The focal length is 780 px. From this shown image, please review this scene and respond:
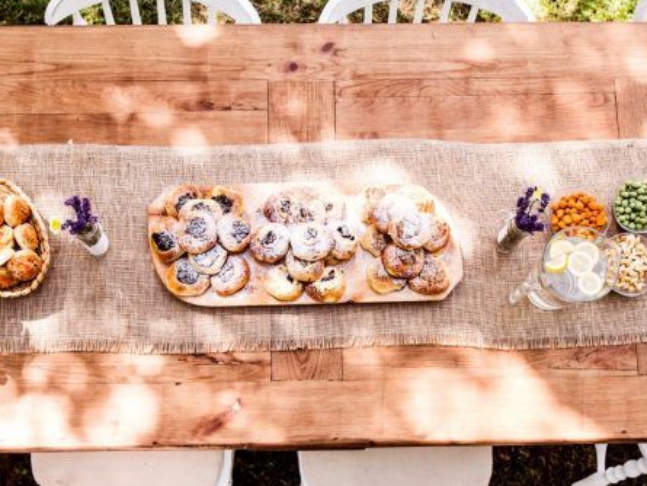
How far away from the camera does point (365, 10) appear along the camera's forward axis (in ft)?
7.64

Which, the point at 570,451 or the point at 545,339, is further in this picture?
the point at 570,451

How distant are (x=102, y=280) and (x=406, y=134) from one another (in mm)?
866

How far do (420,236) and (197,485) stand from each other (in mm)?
1007

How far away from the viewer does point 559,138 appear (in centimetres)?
211

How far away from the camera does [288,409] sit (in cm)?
188

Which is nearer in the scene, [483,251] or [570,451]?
[483,251]

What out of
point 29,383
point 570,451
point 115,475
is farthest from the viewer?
point 570,451

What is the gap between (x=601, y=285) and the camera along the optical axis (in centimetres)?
187

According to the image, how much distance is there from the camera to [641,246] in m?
1.95

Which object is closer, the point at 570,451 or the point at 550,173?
the point at 550,173

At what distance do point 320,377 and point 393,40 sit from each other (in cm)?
93

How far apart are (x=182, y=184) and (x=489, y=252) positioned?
2.61 ft

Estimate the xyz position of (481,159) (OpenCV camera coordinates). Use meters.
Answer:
(0.41, -0.22, 2.07)

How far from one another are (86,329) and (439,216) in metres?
0.92

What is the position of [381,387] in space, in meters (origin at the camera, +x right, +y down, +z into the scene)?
(0.14, 0.35, 1.91)

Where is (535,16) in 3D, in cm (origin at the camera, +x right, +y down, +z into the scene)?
(87, -93, 331)

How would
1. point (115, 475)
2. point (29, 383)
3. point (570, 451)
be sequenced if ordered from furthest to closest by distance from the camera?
point (570, 451)
point (115, 475)
point (29, 383)

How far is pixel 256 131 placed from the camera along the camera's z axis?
205 cm

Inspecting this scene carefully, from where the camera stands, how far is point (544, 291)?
74.6 inches

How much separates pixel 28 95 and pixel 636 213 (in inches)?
61.9

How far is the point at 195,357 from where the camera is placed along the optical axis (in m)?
1.89

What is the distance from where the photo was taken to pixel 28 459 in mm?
2754
